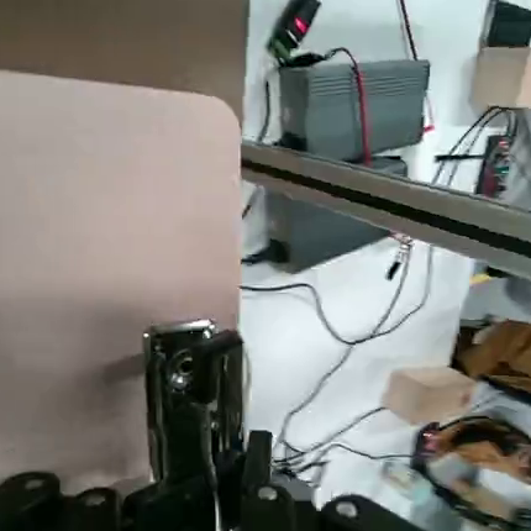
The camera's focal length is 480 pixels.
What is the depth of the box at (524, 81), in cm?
78.4
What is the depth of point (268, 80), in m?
0.606
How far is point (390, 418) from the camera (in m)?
1.169
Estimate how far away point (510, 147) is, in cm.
101.5
